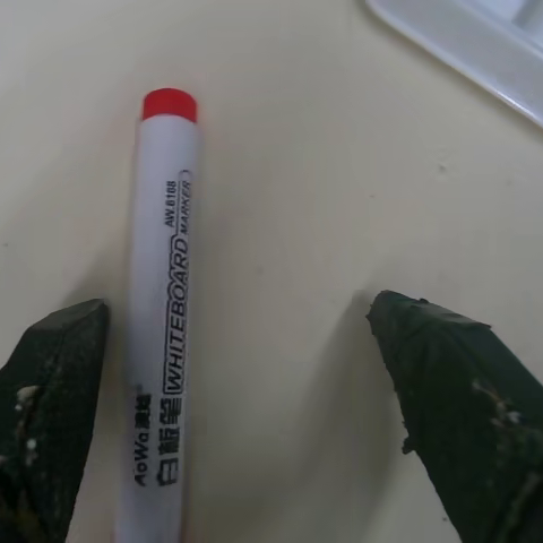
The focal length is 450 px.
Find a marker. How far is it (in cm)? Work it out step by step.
Location: (157, 310)
Endpoints: (127, 314), (187, 318)
Apparent span = √((187 − 127)² + (318 − 314)²) = 60 px
Actual span ≈ 1.3 cm
Depth = focal length × actual span / apparent span = 450 × 1.3 / 60 = 9.8 cm
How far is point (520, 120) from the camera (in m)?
0.118
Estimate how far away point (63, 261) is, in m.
0.107
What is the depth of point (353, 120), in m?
0.115
